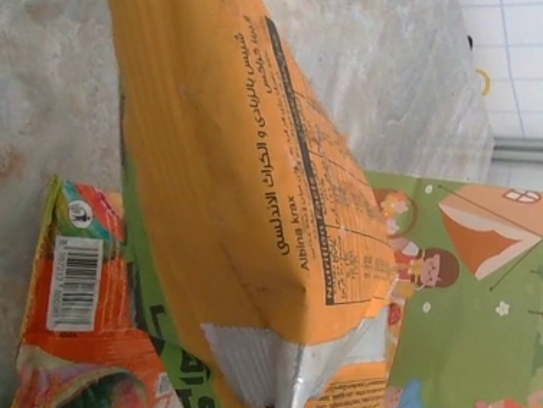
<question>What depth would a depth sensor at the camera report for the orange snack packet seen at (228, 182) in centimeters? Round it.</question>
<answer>About 9 cm from the camera.</answer>
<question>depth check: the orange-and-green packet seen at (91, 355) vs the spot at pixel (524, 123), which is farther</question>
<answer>I think the spot at pixel (524, 123).</answer>
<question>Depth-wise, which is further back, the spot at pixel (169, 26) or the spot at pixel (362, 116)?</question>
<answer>The spot at pixel (362, 116), I'd say.</answer>
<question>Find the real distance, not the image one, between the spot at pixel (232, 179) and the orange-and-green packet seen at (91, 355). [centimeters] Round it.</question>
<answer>16 cm or so.</answer>
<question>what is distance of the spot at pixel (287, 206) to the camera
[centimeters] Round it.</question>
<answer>It's about 9 cm away.</answer>
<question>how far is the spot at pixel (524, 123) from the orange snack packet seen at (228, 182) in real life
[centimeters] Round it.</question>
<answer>That's roughly 88 cm.</answer>
